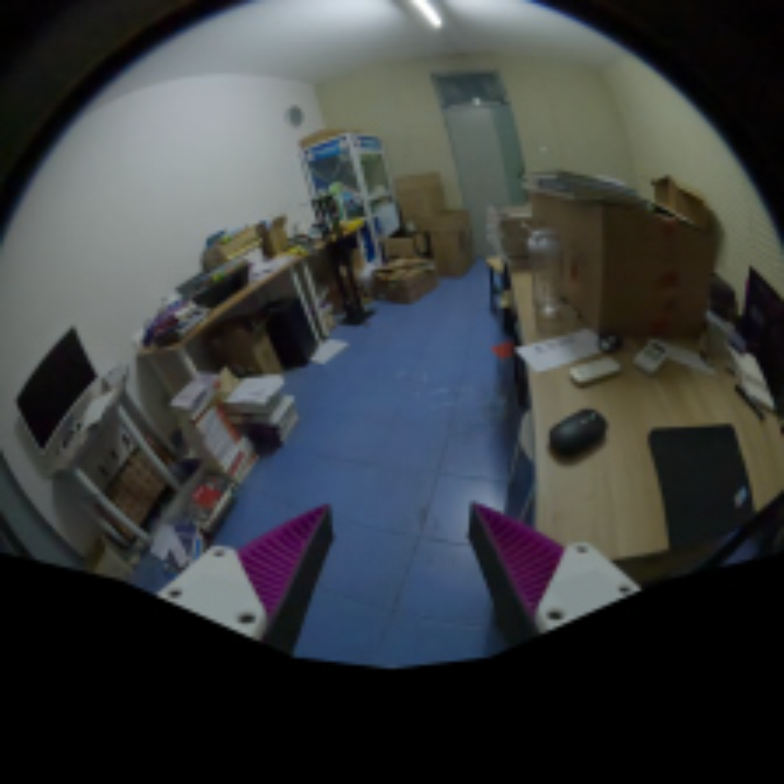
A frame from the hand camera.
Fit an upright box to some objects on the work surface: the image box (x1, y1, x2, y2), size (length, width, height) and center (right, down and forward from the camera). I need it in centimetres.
- black computer mouse: [550, 410, 609, 458], [10.2, 4.8, 3.2], [26.7, 6.1, 37.9] cm

